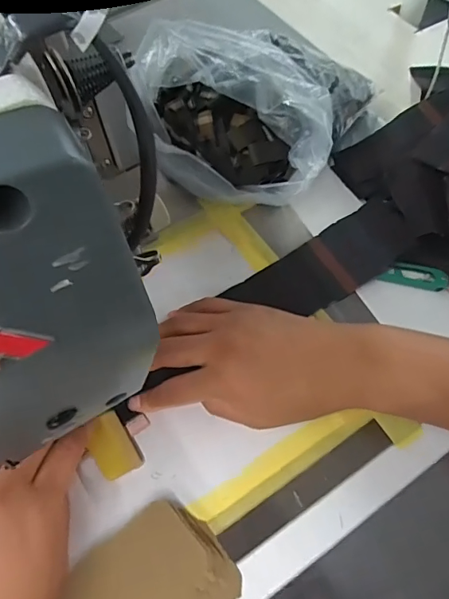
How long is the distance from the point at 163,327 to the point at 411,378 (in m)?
0.165

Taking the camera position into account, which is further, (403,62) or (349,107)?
(403,62)

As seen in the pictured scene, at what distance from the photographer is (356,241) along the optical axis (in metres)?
0.392

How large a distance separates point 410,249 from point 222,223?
16.2 cm

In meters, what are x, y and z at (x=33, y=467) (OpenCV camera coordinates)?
(-0.110, 0.097, 0.267)

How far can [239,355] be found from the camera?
0.291m

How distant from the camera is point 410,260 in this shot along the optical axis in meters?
0.381

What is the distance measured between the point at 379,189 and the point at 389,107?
140 mm

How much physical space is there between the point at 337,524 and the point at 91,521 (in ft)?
0.521

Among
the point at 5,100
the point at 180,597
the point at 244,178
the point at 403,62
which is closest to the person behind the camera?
the point at 5,100

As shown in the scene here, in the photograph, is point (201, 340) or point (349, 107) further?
point (349, 107)

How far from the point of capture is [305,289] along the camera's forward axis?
0.379m

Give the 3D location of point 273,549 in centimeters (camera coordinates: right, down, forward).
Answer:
(3.1, 15.9, 29.4)

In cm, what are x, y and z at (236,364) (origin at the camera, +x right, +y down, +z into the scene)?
(0.7, 4.1, 29.1)

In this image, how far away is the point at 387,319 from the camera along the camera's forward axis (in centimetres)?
36.8

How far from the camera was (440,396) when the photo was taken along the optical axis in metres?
0.272

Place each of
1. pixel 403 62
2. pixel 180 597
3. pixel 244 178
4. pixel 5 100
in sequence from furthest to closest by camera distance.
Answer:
pixel 403 62
pixel 244 178
pixel 180 597
pixel 5 100

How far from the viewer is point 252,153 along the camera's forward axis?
0.407 meters

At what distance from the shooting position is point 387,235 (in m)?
0.388

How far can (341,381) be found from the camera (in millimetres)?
285
